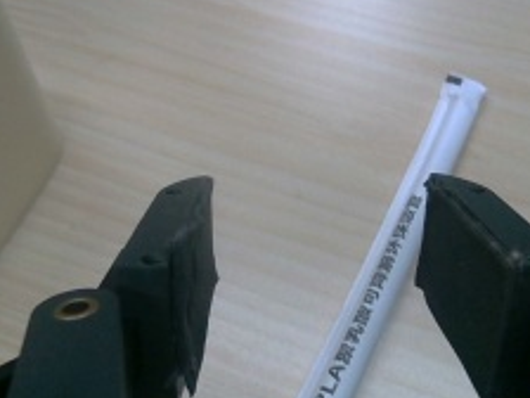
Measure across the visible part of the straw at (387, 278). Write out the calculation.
Physical span ≈ 1.8 cm
Edge pixels: (363, 267), (404, 286)
Apparent span = √((404 - 363)² + (286 - 267)²) = 45 px
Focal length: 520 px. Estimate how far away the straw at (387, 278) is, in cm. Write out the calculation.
Distance from the camera = focal length · physical span / apparent span = 520 · 1.8 / 45 = 20.8 cm
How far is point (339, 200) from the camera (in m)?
0.238
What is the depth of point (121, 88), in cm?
26.9
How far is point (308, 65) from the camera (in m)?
0.281
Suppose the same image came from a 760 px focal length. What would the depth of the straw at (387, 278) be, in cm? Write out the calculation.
Distance from the camera = focal length · physical span / apparent span = 760 · 1.8 / 45 = 30.4 cm
